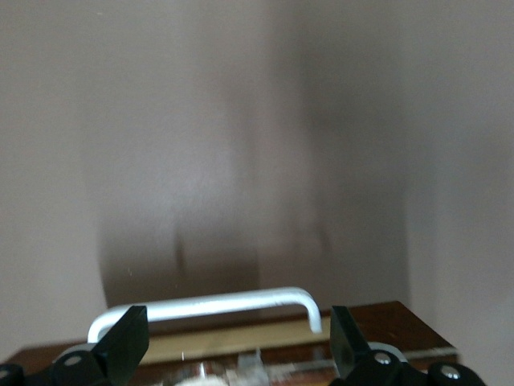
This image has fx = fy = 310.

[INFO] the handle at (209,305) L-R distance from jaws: left: 2.8 centimeters
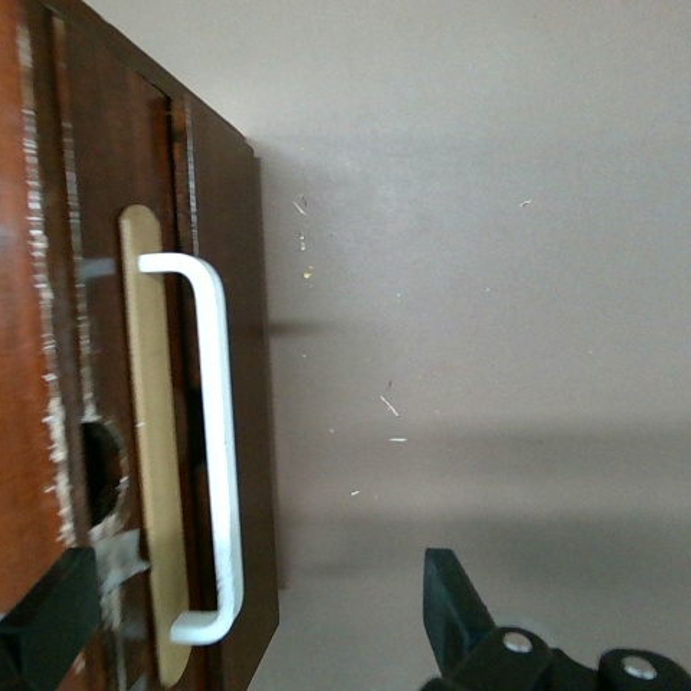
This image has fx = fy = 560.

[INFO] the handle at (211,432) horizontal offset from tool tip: left: 2.3 centimeters
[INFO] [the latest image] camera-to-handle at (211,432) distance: 22.0 centimeters
